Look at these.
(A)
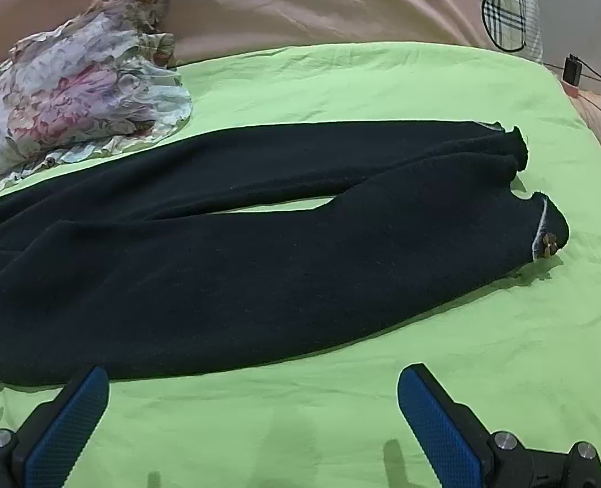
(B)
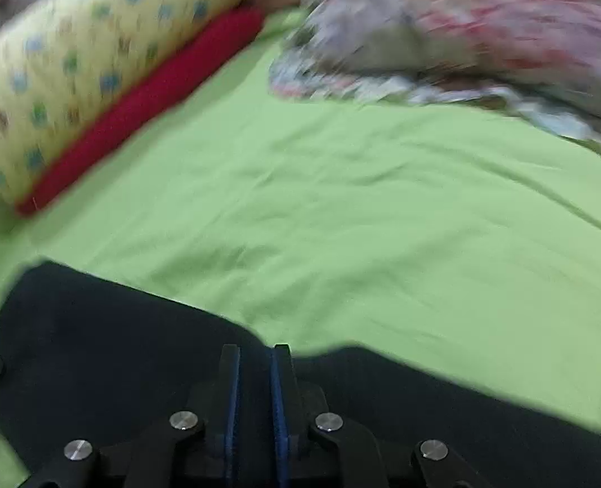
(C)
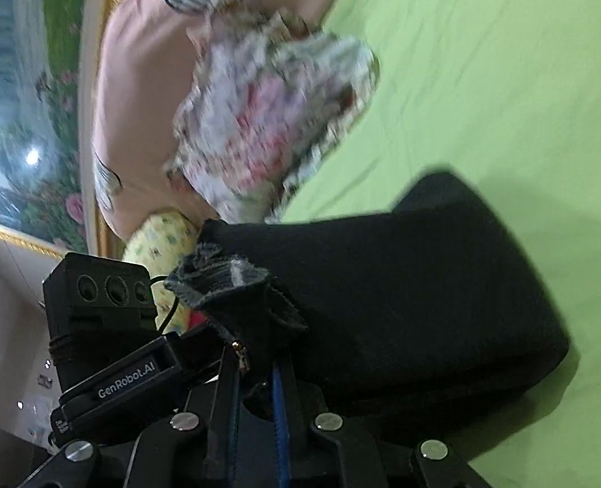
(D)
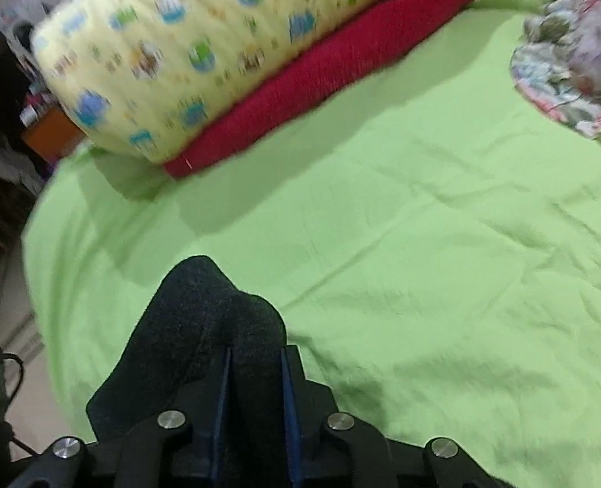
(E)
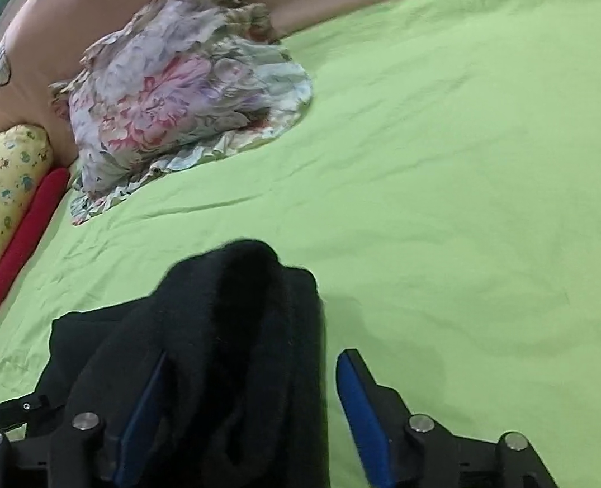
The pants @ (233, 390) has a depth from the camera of 12.2 centimetres.
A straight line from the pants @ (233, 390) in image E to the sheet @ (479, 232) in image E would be 15.0 centimetres long.
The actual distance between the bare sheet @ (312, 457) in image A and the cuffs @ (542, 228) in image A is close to 20.6 centimetres.
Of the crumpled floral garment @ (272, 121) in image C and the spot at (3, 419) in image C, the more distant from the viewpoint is the spot at (3, 419) in image C.
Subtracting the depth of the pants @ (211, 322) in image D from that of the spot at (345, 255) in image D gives 8.2 centimetres.
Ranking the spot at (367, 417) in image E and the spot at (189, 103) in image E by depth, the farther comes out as the spot at (189, 103) in image E.
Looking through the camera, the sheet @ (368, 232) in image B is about 20.8 centimetres away.
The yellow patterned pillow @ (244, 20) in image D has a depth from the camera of 26.0 centimetres.
